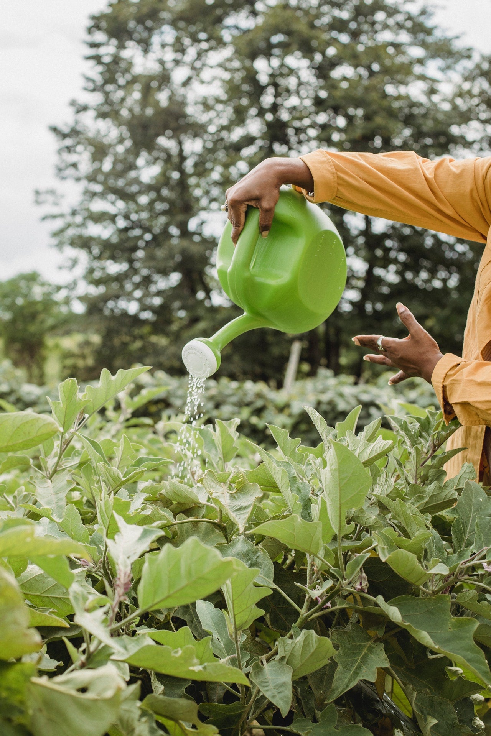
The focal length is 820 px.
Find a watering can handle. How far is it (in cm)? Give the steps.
Location: (244, 256)
Edge pixels: (236, 303), (254, 207)
Size in the image = √((254 - 236)² + (303 - 207)²) = 98 px
True size ≈ 17.5 cm
Depth = focal length · true size / size in the image = 820 · 17.5 / 98 = 146.4 cm
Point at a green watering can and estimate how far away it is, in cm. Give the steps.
Location: (275, 276)
Edge pixels: (191, 374), (327, 216)
Size in the image = √((327 - 191)² + (374 - 216)²) = 208 px
True size ≈ 37.9 cm
Depth = focal length · true size / size in the image = 820 · 37.9 / 208 = 149.4 cm
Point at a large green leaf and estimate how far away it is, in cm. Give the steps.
Location: (181, 664)
Edge pixels: (115, 653), (246, 677)
Size in the image = √((246 - 115)² + (677 - 653)²) = 133 px
True size ≈ 13.7 cm
Depth = focal length · true size / size in the image = 820 · 13.7 / 133 = 84.5 cm
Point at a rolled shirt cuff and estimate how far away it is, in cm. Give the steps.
Location: (440, 383)
Edge pixels: (445, 353), (445, 423)
Size in the image = 423 - 353 = 70 px
True size ≈ 11.7 cm
Depth = focal length · true size / size in the image = 820 · 11.7 / 70 = 137.1 cm
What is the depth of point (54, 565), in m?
0.854
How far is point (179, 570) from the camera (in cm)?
82.1
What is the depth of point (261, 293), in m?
1.488
